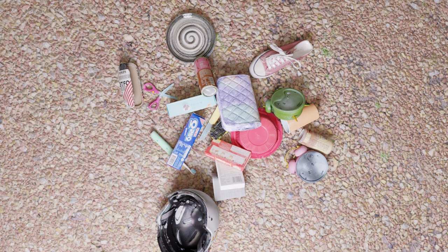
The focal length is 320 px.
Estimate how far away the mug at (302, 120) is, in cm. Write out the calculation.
Edge pixels: (282, 127), (317, 108)
True size across the view ≈ 14.1 cm
Size in pixels = √((317 - 282)² + (127 - 108)²) = 40 px
Distance from the camera = focal length × true size / size in pixels = 320 × 14.1 / 40 = 112.8 cm
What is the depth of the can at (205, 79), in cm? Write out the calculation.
Edge pixels: (200, 57), (210, 96)
True size across the view ≈ 14.0 cm
Size in pixels = √((210 - 200)² + (96 - 57)²) = 40 px
Distance from the camera = focal length × true size / size in pixels = 320 × 14.0 / 40 = 112.0 cm
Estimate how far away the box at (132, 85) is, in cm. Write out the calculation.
Edge pixels: (125, 62), (135, 106)
True size across the view ≈ 16.3 cm
Size in pixels = √((135 - 125)² + (106 - 62)²) = 45 px
Distance from the camera = focal length × true size / size in pixels = 320 × 16.3 / 45 = 115.9 cm
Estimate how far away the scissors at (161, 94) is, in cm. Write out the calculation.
Edge pixels: (143, 84), (174, 84)
True size across the view ≈ 11.2 cm
Size in pixels = 174 - 143 = 31 px
Distance from the camera = focal length × true size / size in pixels = 320 × 11.2 / 31 = 115.6 cm
